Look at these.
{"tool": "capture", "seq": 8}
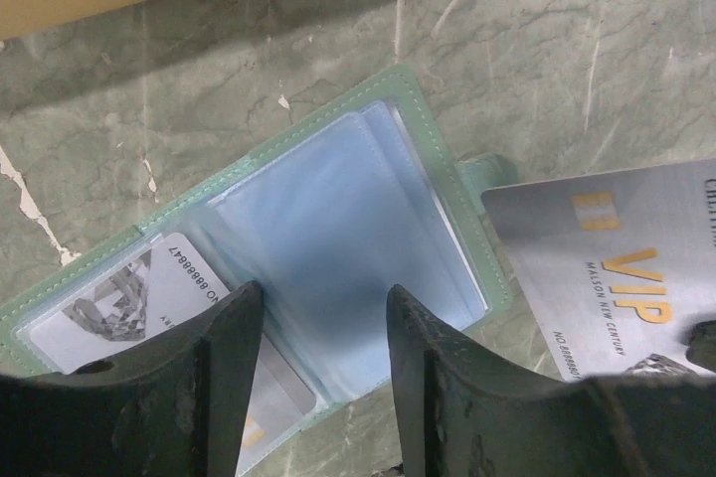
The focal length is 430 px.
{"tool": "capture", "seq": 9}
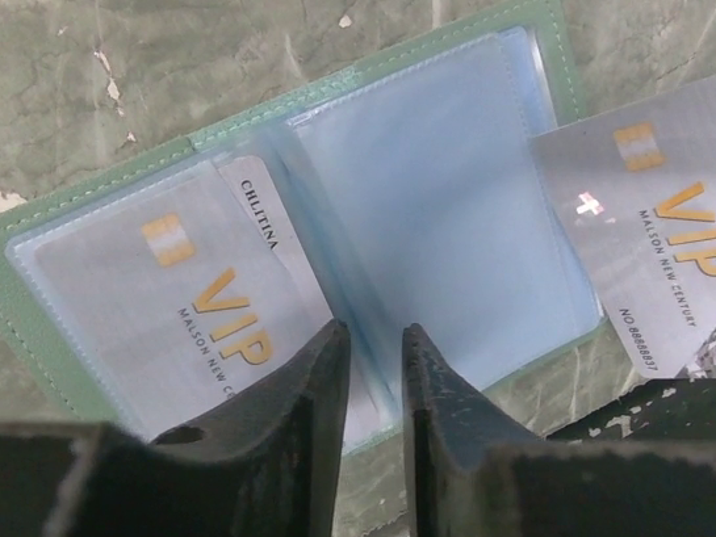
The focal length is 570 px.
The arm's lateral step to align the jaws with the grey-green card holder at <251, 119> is 1.2 inches to the left.
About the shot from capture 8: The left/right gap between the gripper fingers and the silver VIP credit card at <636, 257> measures 3.0 inches to the right.
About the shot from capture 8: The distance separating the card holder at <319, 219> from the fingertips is 1.0 inches.
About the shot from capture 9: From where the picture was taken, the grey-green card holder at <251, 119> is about 5.4 inches away.
